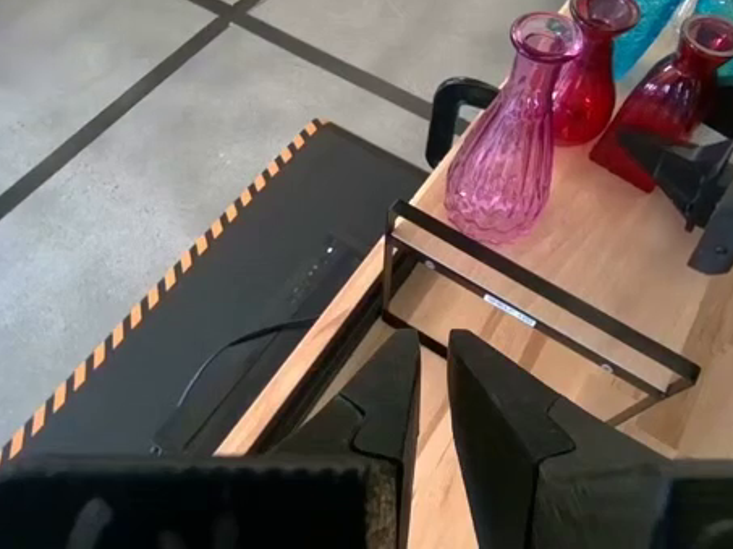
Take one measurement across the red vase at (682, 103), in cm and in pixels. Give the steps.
Real size ~ 4.5 cm
Opposite edges: (645, 78), (702, 118)
Apparent size = sqrt((702 - 645)**2 + (118 - 78)**2) = 70 px
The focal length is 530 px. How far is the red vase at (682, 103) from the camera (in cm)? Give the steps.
Distance from the camera = focal length * real size / apparent size = 530 * 4.5 / 70 = 34.1 cm
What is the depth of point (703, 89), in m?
0.322
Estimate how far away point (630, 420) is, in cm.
44.6
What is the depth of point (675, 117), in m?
0.335
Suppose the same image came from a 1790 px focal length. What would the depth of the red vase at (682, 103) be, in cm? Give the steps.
Distance from the camera = focal length * real size / apparent size = 1790 * 4.5 / 70 = 115.1 cm
